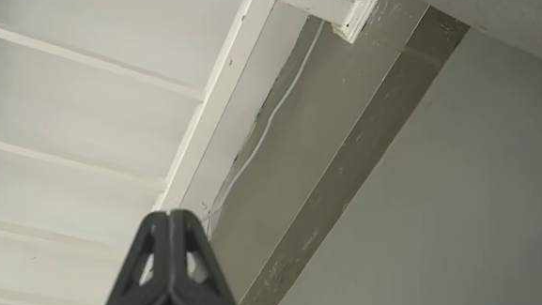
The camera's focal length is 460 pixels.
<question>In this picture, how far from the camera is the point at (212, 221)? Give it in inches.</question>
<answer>Around 42.0in</answer>
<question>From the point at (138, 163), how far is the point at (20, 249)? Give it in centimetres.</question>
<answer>Around 33.7cm</answer>
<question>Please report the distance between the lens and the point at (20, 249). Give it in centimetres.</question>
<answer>Around 92.7cm</answer>
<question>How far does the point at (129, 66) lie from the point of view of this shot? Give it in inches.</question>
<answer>Around 28.4in</answer>
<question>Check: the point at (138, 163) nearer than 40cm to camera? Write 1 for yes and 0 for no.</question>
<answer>0</answer>
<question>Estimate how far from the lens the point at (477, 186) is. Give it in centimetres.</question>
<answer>Around 59.8cm</answer>
